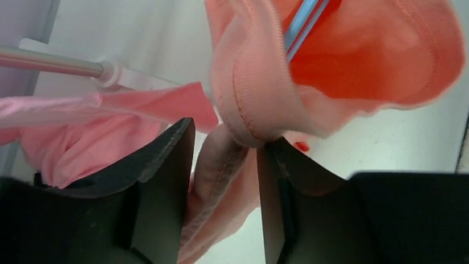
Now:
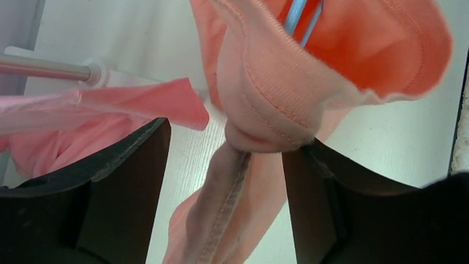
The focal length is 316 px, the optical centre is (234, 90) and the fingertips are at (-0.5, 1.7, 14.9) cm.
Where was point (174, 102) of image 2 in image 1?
[186, 106]
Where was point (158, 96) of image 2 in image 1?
[172, 100]
